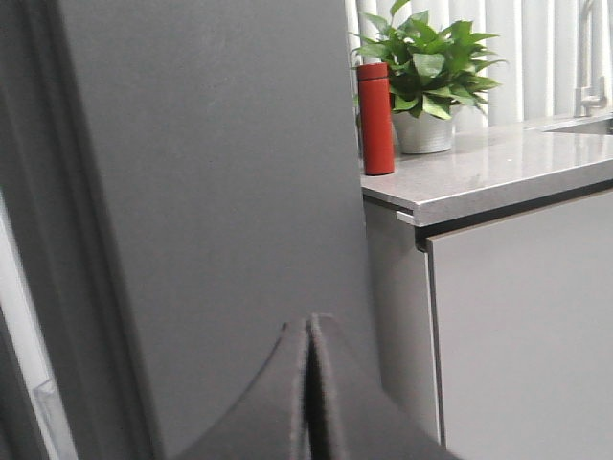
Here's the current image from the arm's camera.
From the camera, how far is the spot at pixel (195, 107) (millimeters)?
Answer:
Depth: 596 millimeters.
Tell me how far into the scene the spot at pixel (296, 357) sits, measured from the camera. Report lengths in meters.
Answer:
Around 0.091 meters.
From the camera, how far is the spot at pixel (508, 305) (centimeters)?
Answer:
Depth: 99.8 centimeters.
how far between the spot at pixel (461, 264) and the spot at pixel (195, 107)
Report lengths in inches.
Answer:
They're about 23.0 inches apart.
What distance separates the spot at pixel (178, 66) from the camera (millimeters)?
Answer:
The camera is 577 millimeters from the spot at pixel (178, 66).
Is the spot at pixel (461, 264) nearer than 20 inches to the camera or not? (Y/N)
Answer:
N
